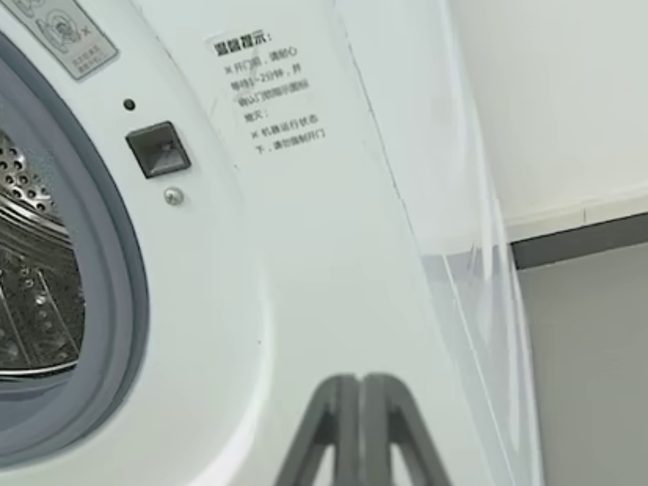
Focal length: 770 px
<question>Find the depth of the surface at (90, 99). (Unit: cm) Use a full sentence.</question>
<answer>The camera's distance to the surface at (90, 99) comes out to 35.2 cm.</answer>
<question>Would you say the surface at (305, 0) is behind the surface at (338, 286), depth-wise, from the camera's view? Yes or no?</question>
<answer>No</answer>
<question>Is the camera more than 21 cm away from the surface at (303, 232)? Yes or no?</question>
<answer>Yes</answer>
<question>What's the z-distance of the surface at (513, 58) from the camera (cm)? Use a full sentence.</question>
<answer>Measured from the camera, the surface at (513, 58) is 91.6 cm away.</answer>
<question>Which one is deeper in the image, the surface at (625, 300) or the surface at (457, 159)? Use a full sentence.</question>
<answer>Seen from the camera, of the surface at (457, 159) and the surface at (625, 300) the further one is the surface at (625, 300).</answer>
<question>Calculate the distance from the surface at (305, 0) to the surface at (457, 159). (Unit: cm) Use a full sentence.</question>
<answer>The 3D distance between the surface at (305, 0) and the surface at (457, 159) comes to 28.2 cm.</answer>
